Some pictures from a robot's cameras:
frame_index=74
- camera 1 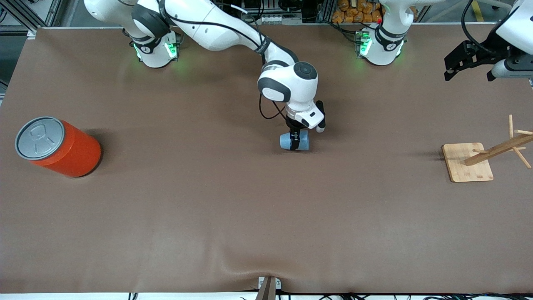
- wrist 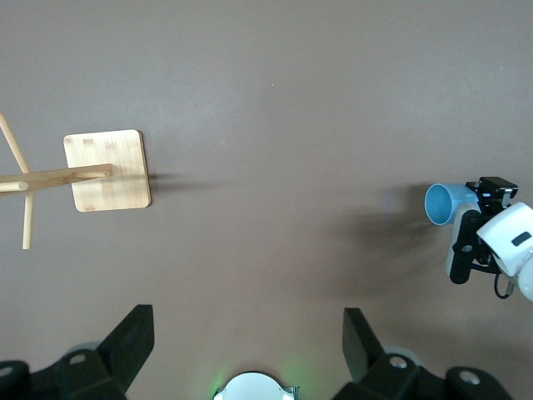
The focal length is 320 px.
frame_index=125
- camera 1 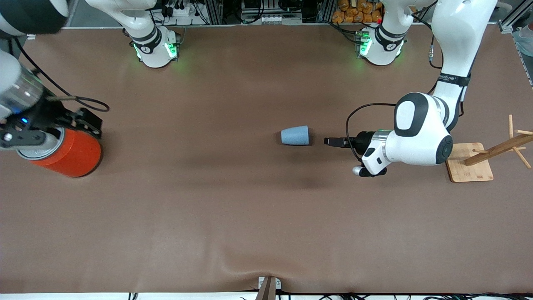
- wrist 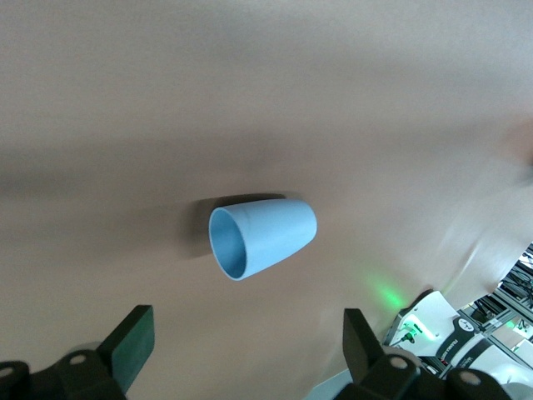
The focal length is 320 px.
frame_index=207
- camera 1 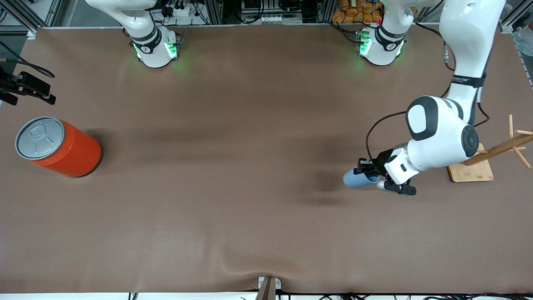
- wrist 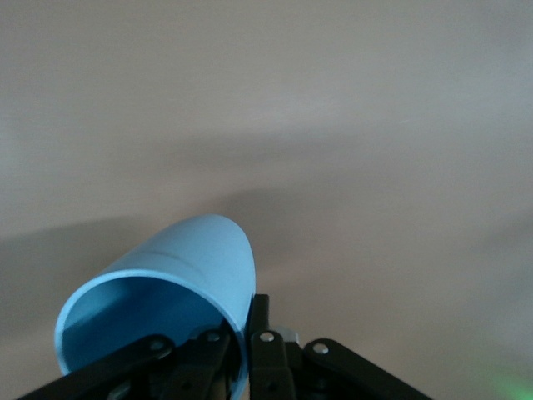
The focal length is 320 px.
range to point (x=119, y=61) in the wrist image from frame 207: 26.0 centimetres
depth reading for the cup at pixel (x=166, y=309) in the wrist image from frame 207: 19.0 centimetres
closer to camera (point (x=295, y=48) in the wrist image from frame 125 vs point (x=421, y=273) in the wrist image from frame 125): point (x=295, y=48) in the wrist image from frame 125
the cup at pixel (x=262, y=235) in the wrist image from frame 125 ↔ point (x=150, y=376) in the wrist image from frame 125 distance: 29.4 centimetres
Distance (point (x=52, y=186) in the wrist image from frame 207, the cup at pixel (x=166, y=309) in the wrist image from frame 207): 14.9 centimetres
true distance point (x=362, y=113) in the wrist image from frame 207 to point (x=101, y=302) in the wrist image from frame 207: 32.4 centimetres
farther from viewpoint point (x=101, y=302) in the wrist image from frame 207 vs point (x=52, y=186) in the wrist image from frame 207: point (x=52, y=186) in the wrist image from frame 207
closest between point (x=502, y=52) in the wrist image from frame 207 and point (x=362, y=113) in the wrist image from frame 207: point (x=362, y=113) in the wrist image from frame 207
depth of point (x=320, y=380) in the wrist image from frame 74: 74.0 centimetres
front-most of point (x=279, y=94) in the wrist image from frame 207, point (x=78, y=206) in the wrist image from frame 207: point (x=78, y=206) in the wrist image from frame 207
